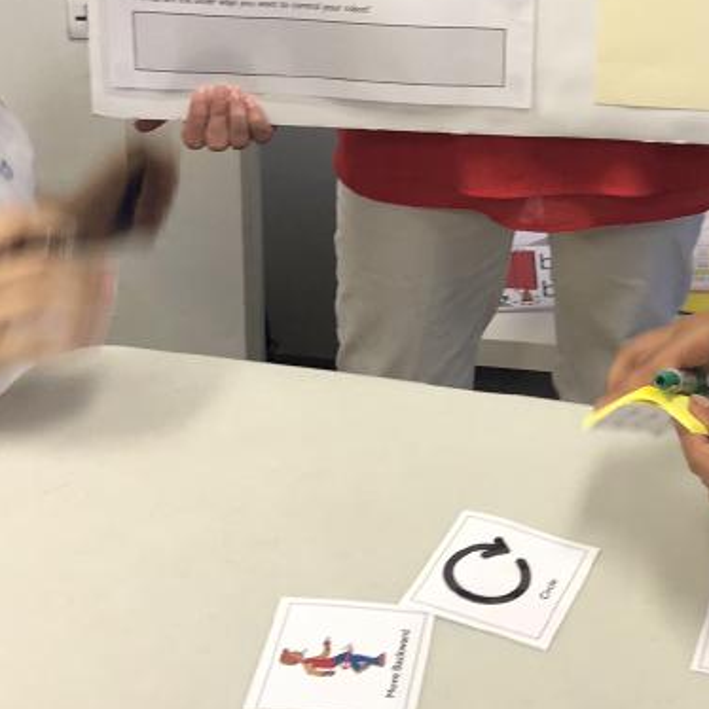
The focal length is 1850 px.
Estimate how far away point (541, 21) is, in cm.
150.5
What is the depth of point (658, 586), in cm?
103.9
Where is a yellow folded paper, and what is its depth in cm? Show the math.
Position in the image: (653, 400)
Endpoints: (584, 414), (708, 425)
Apparent span = sqrt((708 - 584)**2 + (425 - 414)**2) = 124 px
Physical span ~ 7.1 cm
Depth = focal length * physical span / apparent span = 1850 * 7.1 / 124 = 105.9 cm
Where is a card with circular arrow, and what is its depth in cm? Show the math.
Position in the image: (503, 579)
Endpoints: (419, 575), (582, 582)
Apparent span = sqrt((582 - 419)**2 + (582 - 575)**2) = 163 px
Physical span ~ 9.2 cm
Depth = focal length * physical span / apparent span = 1850 * 9.2 / 163 = 104.4 cm
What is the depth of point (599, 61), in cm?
150.7
